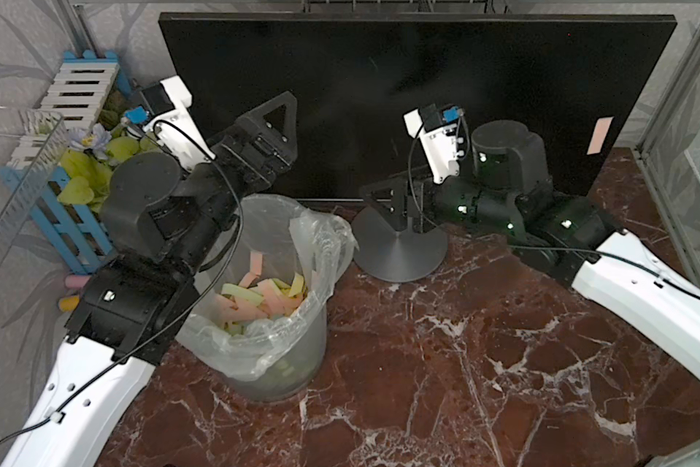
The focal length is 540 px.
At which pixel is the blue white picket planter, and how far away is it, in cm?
(77, 96), 93.8 cm
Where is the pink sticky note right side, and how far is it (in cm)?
(595, 145), 79.1 cm
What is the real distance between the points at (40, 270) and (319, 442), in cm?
56.8
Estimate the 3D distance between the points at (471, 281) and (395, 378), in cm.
23.9
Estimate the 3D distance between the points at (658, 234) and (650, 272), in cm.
68.6
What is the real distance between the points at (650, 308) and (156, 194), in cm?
43.0
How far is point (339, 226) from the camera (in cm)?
85.1
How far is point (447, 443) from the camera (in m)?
0.828
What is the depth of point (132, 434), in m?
0.839
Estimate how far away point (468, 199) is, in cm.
60.8
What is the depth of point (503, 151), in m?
0.527
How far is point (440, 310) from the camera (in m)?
0.976
